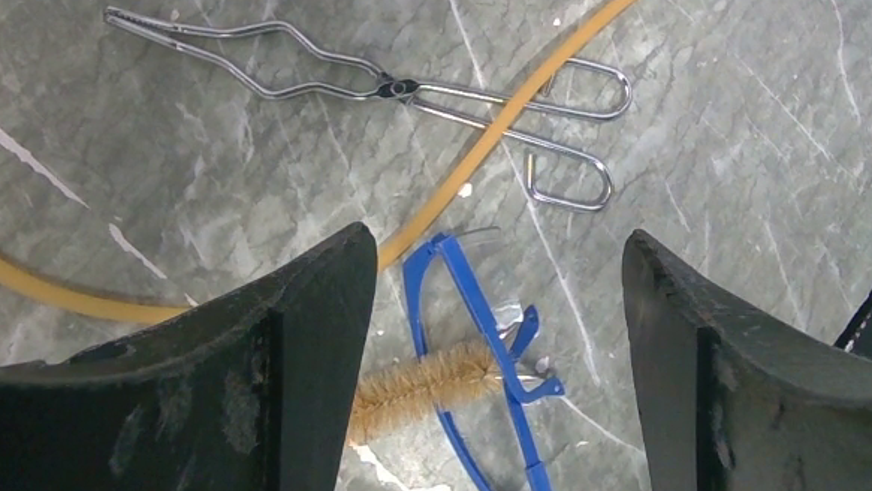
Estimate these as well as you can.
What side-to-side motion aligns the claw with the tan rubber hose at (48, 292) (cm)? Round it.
left: 18 centimetres

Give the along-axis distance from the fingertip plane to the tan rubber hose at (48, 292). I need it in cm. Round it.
4 centimetres

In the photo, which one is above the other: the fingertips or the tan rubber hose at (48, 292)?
the fingertips

